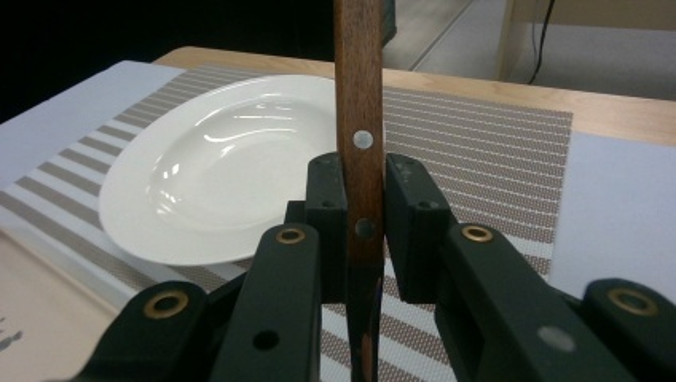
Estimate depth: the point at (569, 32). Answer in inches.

Maybe 74.5 inches.

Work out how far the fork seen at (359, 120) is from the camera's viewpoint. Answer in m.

Close to 0.095 metres.

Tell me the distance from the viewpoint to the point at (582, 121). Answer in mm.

Around 311 millimetres.

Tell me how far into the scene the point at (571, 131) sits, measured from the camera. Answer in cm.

The camera is 27.6 centimetres from the point at (571, 131).

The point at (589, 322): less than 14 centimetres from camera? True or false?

true

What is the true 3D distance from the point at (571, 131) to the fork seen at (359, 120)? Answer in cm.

I get 25.8 centimetres.

